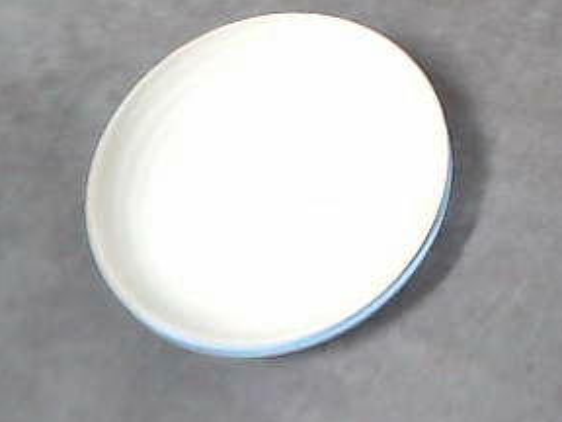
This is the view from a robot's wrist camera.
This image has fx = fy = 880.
is the white plate at (270,180) thinner than 0.5 m across
A. No
B. Yes
-> B
